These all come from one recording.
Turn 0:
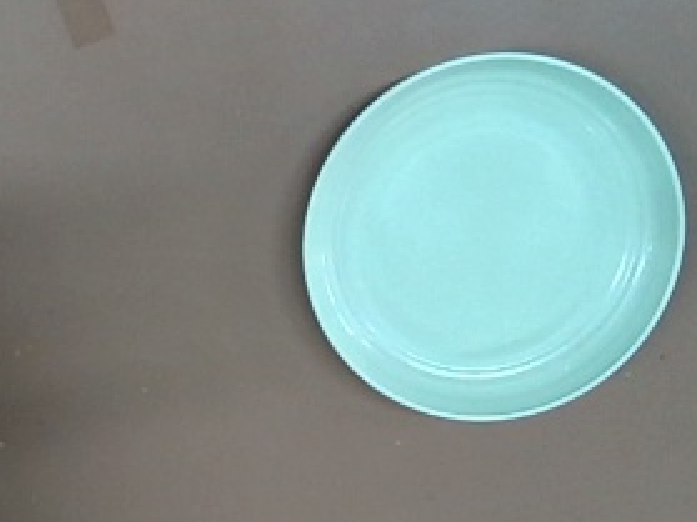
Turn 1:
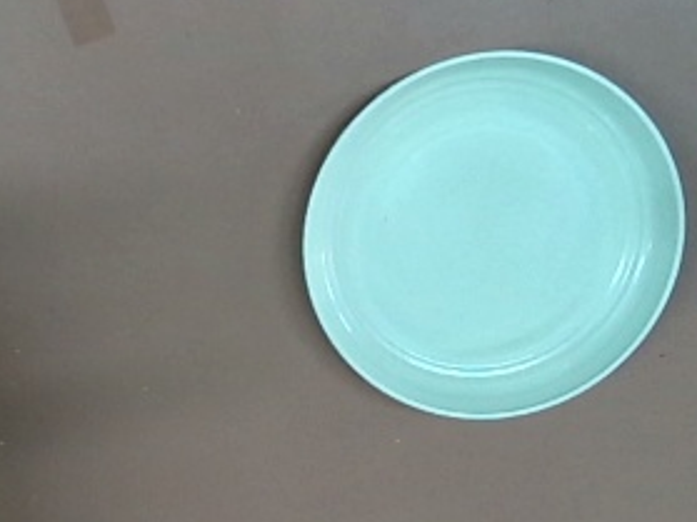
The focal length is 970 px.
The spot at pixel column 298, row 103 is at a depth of 53 centimetres.
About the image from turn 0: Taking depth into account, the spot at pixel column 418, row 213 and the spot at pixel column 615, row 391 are 16 centimetres apart.
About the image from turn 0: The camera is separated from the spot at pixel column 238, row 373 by 56 centimetres.
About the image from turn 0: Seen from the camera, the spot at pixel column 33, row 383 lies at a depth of 55 centimetres.
